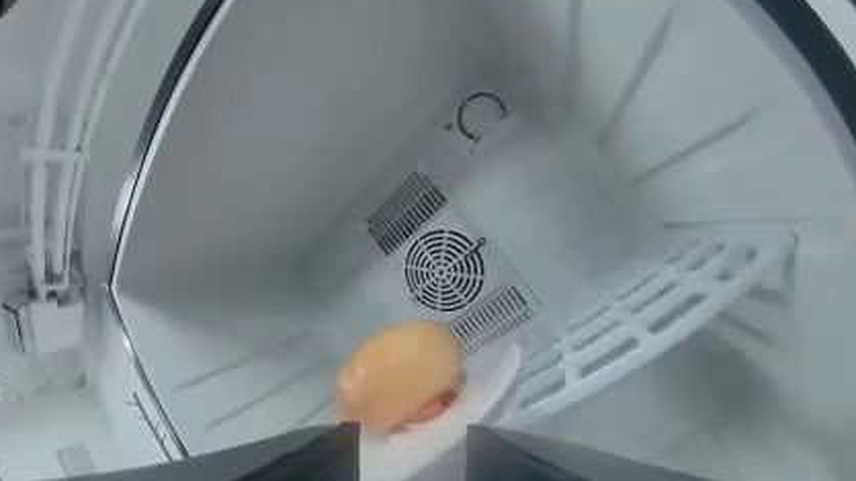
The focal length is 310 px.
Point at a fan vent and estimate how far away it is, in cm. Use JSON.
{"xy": [443, 269], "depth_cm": 30.7}
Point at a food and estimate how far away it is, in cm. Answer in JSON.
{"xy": [400, 367], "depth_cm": 16.2}
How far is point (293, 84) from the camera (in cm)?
17.5
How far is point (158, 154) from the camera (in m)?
0.153
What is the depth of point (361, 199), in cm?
33.4
